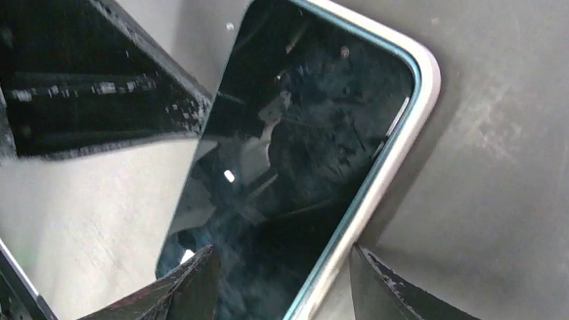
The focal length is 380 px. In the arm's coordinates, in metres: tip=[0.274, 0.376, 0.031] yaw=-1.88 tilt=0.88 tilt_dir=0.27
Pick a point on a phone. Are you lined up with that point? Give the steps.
Phone: pixel (285, 160)
Spot straight below the gripper: (286, 253)
Offset right in the picture ≈ 0.001 m
Offset up in the picture ≈ 0.036 m
Picture right, in the arm's axes = (cos(yaw), sin(yaw)) = (cos(-1.88), sin(-1.88)) = (-0.304, -0.953)
Picture up, in the arm's axes = (-sin(yaw), cos(yaw)) = (0.953, -0.304)
Move = offset right × picture right + offset up × picture up = 0.001 × (-0.304, -0.953) + 0.036 × (0.953, -0.304) = (0.034, -0.012) m
New position = tip + move = (0.274, 0.376) + (0.034, -0.012) = (0.308, 0.364) m
Distance to move = √(0.034² + (-0.012)²) = 0.036 m
Lined up (within 0.02 m)? 0.036 ≥ 0.02, so no
